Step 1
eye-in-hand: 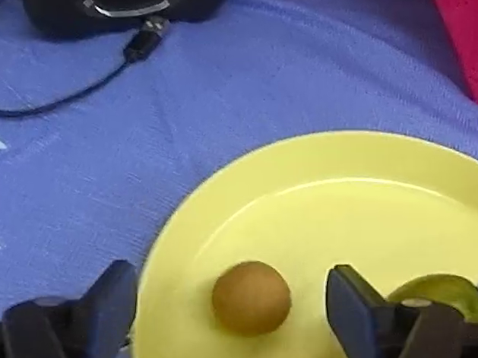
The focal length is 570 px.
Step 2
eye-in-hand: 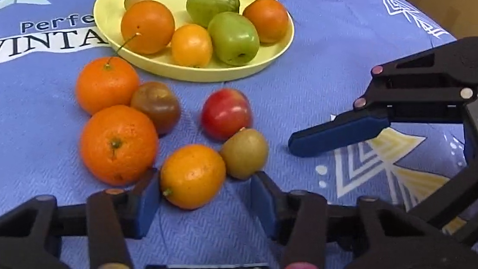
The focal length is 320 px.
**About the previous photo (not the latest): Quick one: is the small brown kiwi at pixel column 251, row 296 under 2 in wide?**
Yep.

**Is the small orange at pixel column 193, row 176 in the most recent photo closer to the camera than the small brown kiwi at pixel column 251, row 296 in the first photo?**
Yep.

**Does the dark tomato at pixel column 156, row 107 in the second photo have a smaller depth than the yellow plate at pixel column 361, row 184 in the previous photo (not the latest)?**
Yep.

